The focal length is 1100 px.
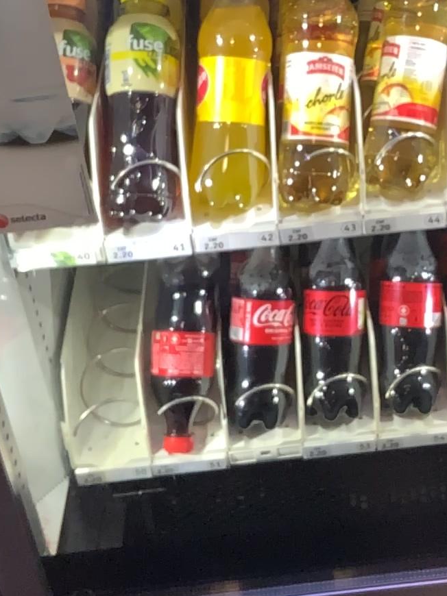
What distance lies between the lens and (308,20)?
3.38ft

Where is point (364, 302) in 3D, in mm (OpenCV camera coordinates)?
(148, 5, 1150)

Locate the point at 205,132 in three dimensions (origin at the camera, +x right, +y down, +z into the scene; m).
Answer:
(-0.02, -0.15, 0.97)

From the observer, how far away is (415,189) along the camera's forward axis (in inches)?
40.1

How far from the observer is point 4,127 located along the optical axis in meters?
0.77

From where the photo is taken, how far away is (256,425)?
121cm

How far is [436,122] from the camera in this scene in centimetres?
100

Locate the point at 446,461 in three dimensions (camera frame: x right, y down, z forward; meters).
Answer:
(0.24, 0.18, 1.19)

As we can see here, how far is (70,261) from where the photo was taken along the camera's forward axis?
1.07 metres

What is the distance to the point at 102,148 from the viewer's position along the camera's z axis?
1.02 meters

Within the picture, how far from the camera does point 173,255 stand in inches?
42.4

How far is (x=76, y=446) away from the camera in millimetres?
1198
